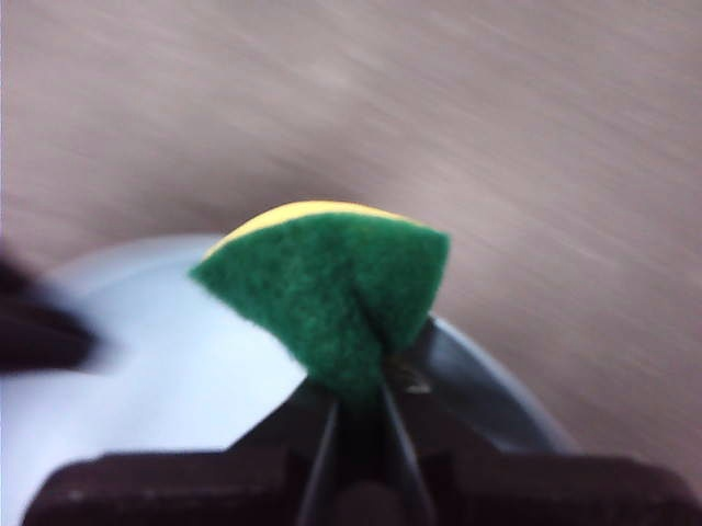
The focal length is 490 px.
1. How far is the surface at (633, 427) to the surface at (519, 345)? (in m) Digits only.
0.076
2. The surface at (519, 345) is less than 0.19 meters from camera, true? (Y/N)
N
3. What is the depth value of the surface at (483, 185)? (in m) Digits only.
0.368
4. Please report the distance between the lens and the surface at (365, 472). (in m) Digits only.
0.107
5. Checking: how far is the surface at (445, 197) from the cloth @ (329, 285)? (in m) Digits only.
0.274
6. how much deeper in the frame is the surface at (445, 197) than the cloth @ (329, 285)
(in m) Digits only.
0.260
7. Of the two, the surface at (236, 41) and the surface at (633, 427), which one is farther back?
surface at (236, 41)
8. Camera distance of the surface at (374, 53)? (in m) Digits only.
0.432
